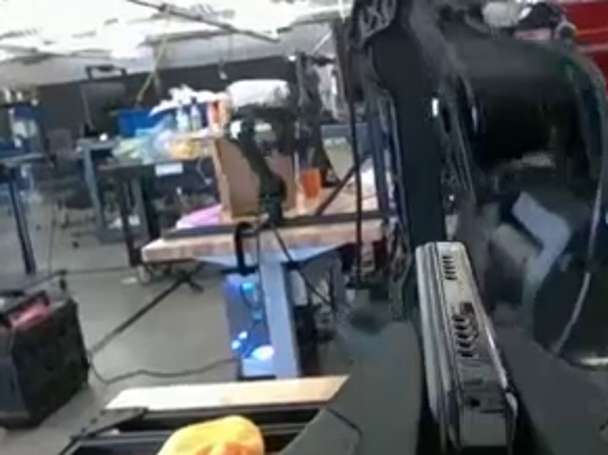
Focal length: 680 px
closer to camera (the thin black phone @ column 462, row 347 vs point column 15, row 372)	the thin black phone @ column 462, row 347
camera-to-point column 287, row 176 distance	233 cm
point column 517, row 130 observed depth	37 cm
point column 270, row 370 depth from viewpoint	252 cm
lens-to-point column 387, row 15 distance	54 cm
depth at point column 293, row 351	238 cm
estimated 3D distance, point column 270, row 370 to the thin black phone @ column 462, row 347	249 cm
